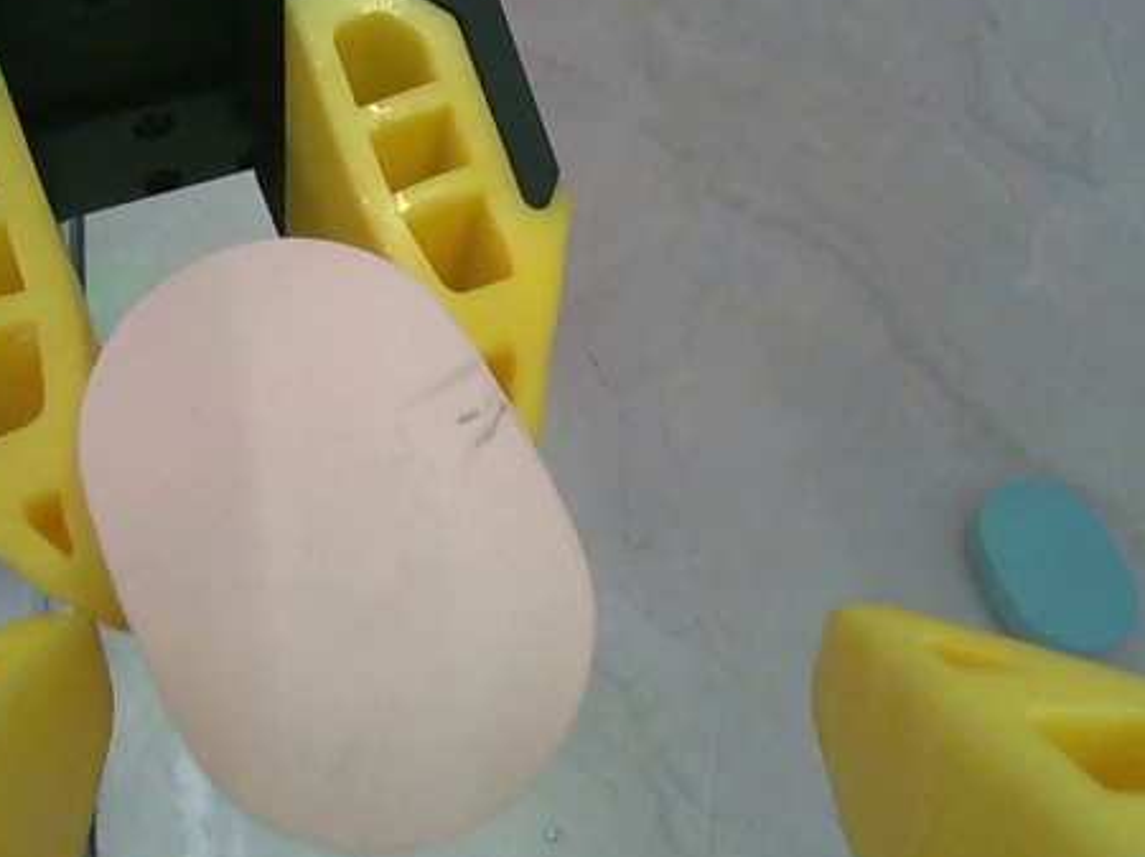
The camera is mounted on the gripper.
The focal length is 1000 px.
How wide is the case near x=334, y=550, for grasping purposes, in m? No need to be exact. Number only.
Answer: 0.04
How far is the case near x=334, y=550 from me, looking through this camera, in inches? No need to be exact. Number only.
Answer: 3
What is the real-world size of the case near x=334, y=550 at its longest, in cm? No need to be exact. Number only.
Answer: 6
